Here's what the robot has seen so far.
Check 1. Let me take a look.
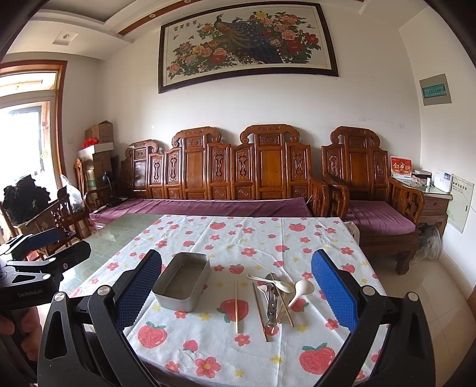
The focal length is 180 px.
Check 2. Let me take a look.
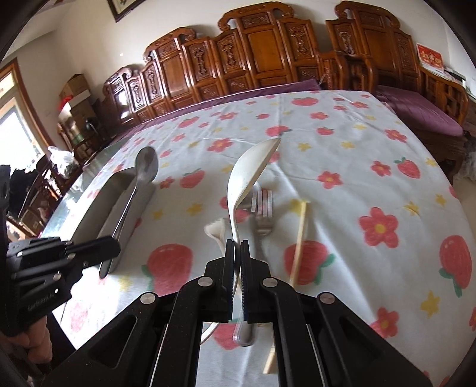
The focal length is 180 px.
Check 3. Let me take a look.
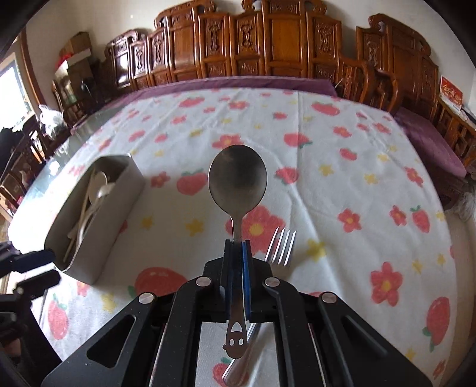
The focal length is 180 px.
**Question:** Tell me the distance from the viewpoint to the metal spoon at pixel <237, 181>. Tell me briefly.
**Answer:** The depth is 0.4 feet.

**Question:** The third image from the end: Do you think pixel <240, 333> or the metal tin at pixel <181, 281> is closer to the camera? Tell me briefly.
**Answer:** Pixel <240, 333> is nearer.

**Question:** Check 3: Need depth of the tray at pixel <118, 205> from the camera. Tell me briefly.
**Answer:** Its depth is about 0.7 feet.

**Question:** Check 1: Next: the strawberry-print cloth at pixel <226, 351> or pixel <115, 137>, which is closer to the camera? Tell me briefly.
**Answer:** The strawberry-print cloth at pixel <226, 351> is nearer.

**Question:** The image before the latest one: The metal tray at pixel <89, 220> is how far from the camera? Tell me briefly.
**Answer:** Roughly 0.9 feet.

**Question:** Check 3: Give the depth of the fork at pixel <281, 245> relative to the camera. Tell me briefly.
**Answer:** The depth is 0.6 feet.

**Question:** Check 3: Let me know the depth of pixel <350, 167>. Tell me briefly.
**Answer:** 0.8 feet.

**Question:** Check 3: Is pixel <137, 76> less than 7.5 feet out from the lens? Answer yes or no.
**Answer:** yes

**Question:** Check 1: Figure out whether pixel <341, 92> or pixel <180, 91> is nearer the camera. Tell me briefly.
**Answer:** Pretty sure it's pixel <341, 92>.

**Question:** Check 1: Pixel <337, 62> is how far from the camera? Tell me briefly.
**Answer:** Around 3.8 feet.

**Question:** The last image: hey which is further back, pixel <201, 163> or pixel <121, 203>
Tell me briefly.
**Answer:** Pixel <201, 163>, I'd say.

